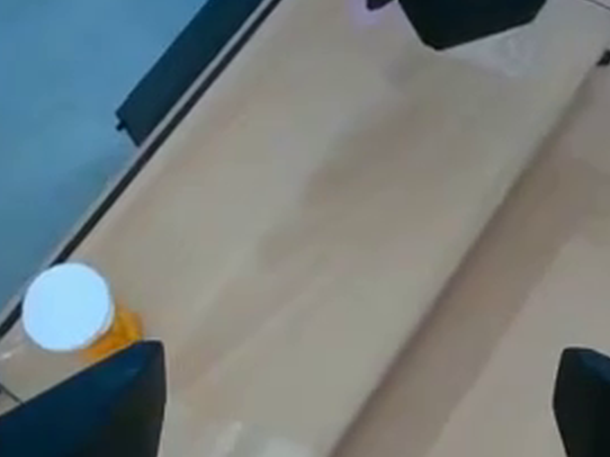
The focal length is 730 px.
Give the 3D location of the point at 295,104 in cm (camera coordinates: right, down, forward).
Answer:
(-0.6, -7.9, 46.9)

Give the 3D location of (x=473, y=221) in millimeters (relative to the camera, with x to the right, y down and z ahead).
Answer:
(98, -4, 424)

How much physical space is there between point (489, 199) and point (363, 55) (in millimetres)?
128

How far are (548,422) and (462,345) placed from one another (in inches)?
2.57

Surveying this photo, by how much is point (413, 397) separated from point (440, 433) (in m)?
0.026

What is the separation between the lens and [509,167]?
1.423ft

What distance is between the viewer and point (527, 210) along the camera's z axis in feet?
1.543

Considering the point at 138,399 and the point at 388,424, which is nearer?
the point at 138,399

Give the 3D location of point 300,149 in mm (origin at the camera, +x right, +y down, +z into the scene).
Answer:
(-3, -49, 457)

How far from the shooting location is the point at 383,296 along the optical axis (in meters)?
0.413

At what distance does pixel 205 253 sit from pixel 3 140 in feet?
4.237

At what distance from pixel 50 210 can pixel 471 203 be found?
1226 mm

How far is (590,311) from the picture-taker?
1.447 ft

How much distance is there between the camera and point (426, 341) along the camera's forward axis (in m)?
0.446

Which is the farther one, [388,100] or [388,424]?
[388,100]

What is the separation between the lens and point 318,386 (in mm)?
399

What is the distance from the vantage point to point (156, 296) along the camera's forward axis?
43.2cm

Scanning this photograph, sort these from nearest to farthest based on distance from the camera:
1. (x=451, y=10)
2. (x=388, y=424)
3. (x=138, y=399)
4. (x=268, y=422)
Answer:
(x=138, y=399), (x=451, y=10), (x=268, y=422), (x=388, y=424)

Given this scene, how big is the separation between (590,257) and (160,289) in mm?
265

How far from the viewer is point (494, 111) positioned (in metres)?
0.450

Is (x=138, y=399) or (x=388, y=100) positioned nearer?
(x=138, y=399)

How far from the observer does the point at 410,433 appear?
427mm

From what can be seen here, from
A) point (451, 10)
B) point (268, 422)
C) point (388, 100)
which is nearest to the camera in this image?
point (451, 10)
